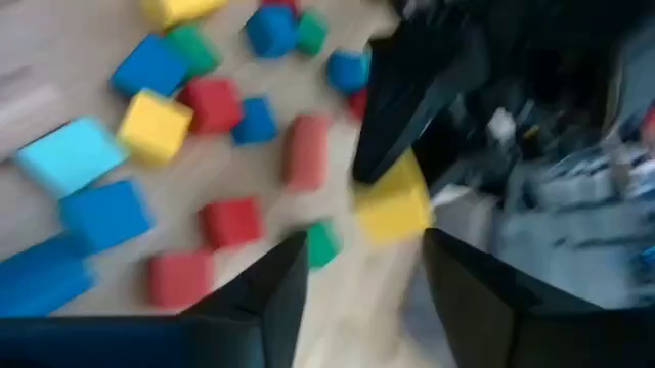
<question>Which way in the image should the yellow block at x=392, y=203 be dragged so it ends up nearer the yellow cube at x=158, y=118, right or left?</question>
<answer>left</answer>
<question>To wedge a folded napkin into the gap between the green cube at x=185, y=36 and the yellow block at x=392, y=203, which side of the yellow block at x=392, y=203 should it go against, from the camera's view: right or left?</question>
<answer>left</answer>
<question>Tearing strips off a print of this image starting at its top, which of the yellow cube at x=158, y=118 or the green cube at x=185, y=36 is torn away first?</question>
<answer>the green cube</answer>
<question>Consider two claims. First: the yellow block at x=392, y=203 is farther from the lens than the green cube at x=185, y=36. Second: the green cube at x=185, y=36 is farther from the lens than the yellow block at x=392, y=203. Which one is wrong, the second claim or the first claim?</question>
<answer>the first claim</answer>
